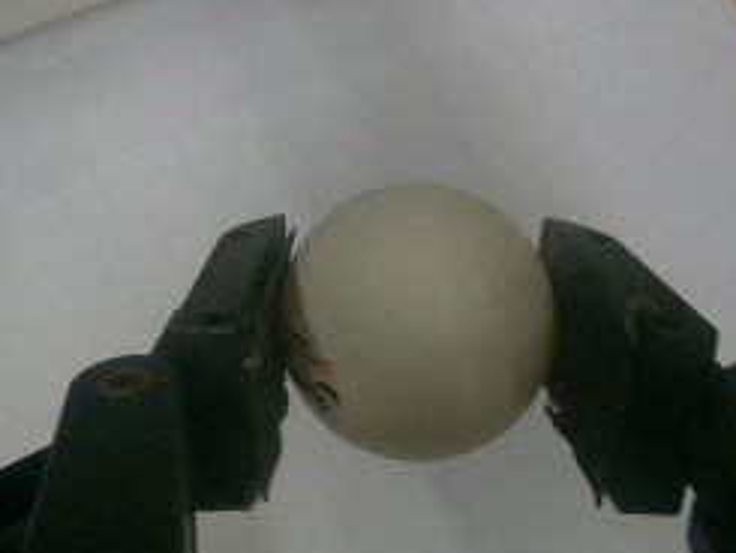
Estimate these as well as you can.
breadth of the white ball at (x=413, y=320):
3.8 cm
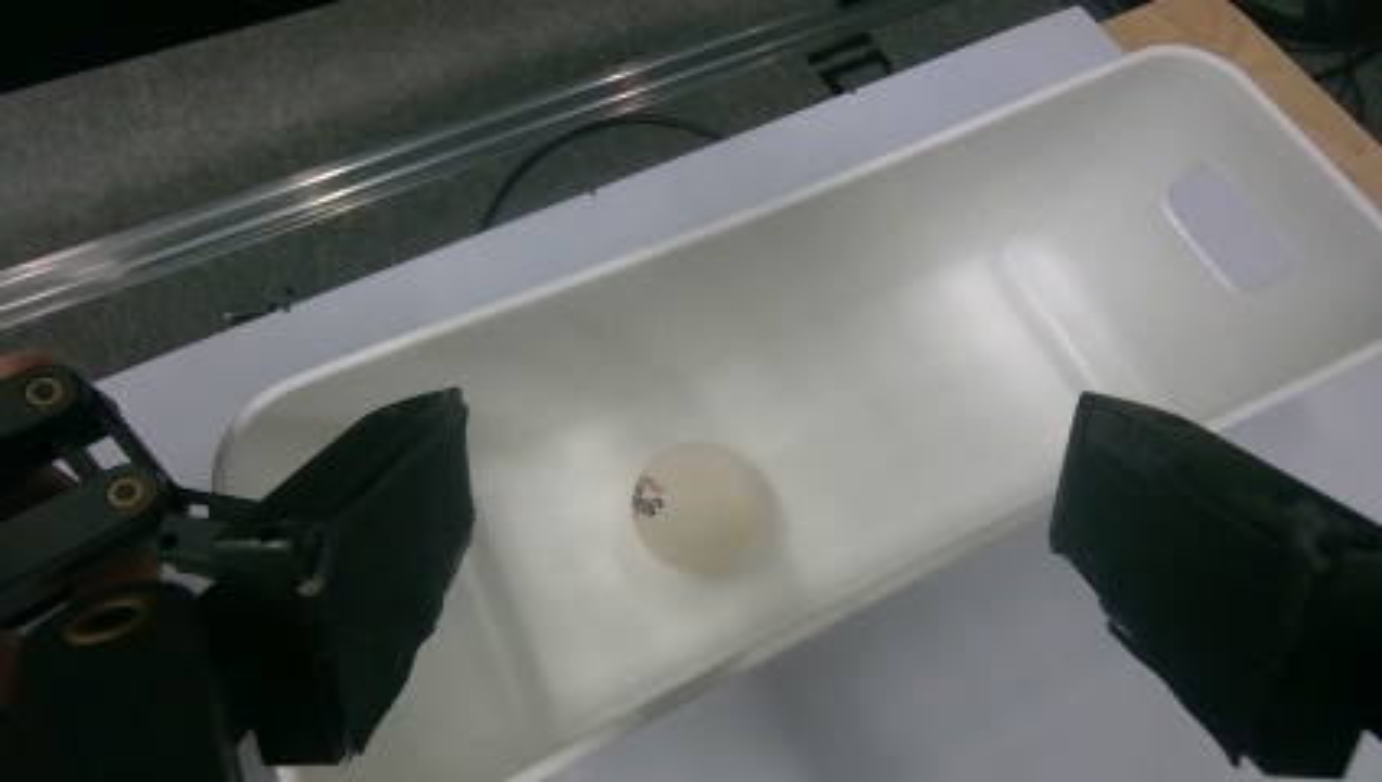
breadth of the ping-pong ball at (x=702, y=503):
5.1 cm
